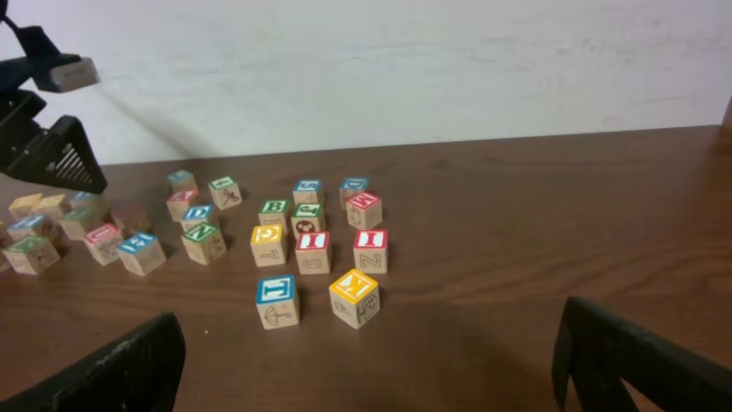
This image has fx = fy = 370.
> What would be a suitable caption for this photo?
Colorful letter blocks scattered across a dark wooden table.
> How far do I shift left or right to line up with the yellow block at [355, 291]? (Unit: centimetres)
Left 0.7 cm.
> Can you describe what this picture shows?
Many small wooden letter blocks with colored faces sit on a dark brown wooden surface in front of a white wall, with black gripper parts at the edges of the view.
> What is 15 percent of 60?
It is 9.
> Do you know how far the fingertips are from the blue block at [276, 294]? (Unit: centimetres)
Approx. 22.2 cm.
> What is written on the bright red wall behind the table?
The wall is white, with no writing visible.
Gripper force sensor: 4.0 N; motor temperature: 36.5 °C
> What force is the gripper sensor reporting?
The gripper force sensor is reporting 4.0 N.
